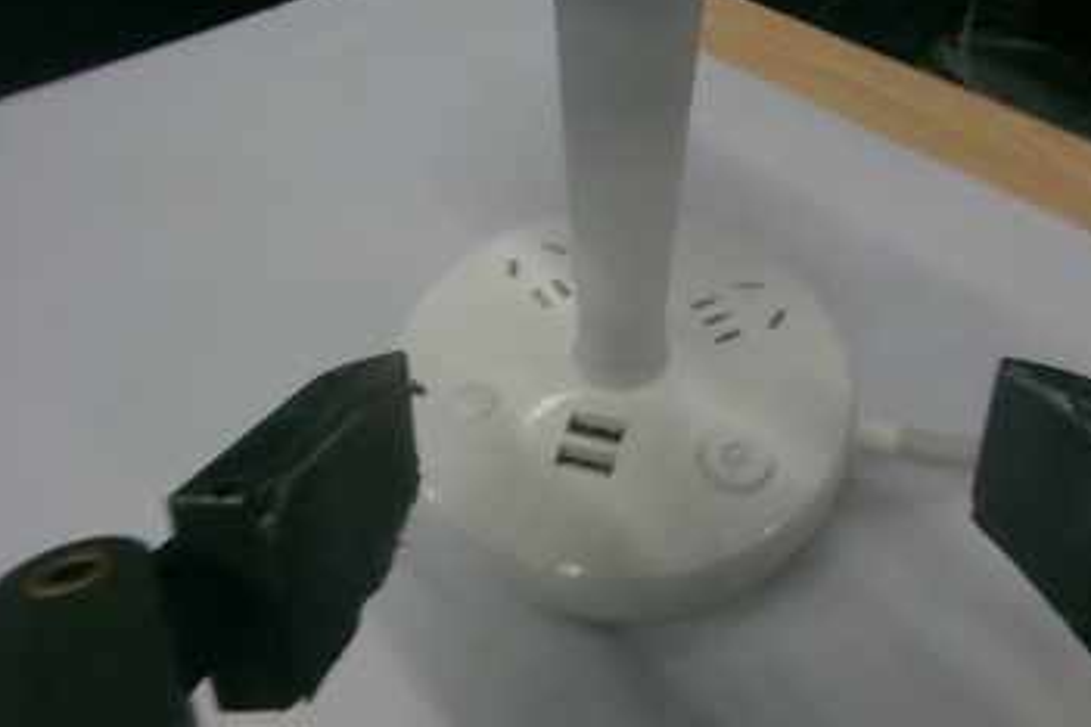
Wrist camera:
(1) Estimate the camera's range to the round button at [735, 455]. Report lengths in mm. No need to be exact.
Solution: 151
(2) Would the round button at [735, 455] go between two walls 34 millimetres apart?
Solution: yep
